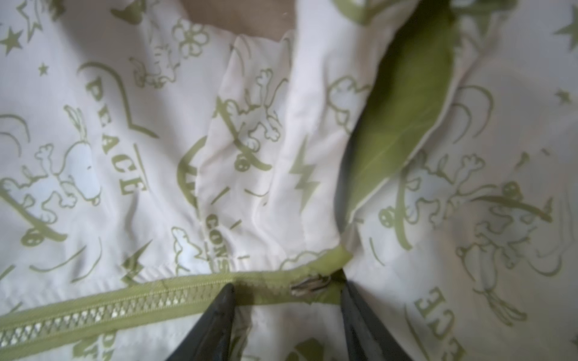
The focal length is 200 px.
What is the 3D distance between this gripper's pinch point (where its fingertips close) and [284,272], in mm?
10

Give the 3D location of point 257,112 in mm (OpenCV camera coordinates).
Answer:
(-13, -28, 90)

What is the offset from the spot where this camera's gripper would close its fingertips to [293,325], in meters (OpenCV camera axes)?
(0.002, 0.013, 0.000)

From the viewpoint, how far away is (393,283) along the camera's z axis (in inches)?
3.30

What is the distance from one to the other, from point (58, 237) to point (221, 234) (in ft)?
0.245

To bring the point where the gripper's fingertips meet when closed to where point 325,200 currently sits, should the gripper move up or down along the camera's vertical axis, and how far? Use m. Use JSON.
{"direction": "up", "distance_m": 0.043}

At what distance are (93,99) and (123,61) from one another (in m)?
0.018

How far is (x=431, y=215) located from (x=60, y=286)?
0.165 m

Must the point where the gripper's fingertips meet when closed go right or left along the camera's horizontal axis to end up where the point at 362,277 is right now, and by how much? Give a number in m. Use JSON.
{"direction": "right", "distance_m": 0.033}

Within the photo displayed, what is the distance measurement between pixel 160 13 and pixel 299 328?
14.0cm

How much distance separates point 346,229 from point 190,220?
0.071 meters

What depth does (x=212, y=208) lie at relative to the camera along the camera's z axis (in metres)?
0.093

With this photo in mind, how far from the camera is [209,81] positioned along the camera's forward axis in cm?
8.4

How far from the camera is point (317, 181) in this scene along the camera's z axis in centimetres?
7.9

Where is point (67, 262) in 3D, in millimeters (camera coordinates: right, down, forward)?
(-101, 35, 93)

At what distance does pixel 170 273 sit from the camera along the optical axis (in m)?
0.096

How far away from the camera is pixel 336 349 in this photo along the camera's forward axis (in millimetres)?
95

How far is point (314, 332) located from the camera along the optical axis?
9.6 centimetres

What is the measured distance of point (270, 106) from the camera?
3.60 inches

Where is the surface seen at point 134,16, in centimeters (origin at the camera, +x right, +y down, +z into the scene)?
(-6.1, -6.0, 8.0)

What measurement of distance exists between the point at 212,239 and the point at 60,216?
7.2 cm

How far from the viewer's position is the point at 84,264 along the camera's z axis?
9.3 centimetres
